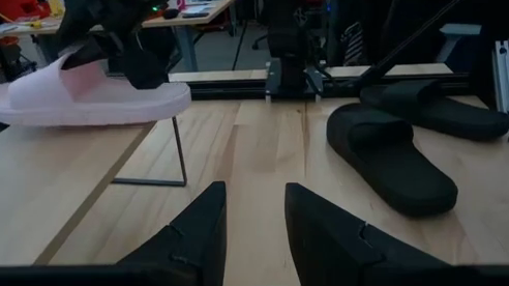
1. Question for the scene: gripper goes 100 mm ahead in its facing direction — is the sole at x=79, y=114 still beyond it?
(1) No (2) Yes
(2) Yes
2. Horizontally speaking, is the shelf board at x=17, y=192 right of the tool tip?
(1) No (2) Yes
(1) No
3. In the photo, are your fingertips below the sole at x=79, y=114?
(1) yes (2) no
(1) yes
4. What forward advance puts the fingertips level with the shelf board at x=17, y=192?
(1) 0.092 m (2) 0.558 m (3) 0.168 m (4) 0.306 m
(3) 0.168 m
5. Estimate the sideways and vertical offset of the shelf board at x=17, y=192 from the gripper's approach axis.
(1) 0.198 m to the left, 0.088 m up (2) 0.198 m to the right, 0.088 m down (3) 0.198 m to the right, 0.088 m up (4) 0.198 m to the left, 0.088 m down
(4) 0.198 m to the left, 0.088 m down
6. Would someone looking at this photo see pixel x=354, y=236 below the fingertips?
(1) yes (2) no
(1) yes
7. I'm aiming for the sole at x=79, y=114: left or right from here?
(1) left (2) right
(1) left
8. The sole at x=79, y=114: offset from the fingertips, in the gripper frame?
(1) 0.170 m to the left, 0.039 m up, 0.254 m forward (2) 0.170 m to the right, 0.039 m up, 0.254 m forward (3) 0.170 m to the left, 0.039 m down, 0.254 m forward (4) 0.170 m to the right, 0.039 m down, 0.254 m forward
(3) 0.170 m to the left, 0.039 m down, 0.254 m forward
